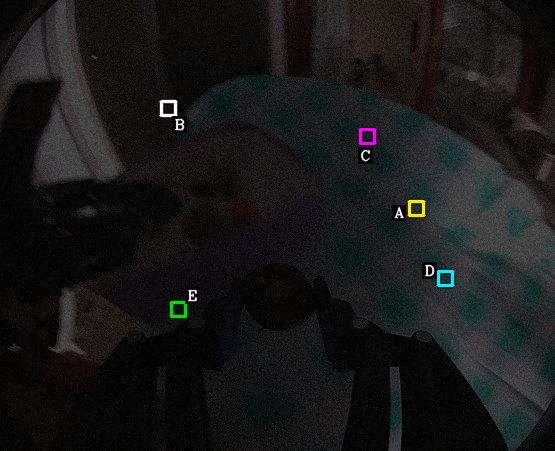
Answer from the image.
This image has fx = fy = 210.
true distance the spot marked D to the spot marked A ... 15.5 centimeters
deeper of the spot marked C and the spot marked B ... the spot marked B
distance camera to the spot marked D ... 27.7 centimeters
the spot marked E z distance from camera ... 25.9 centimeters
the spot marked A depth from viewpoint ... 36.6 centimeters
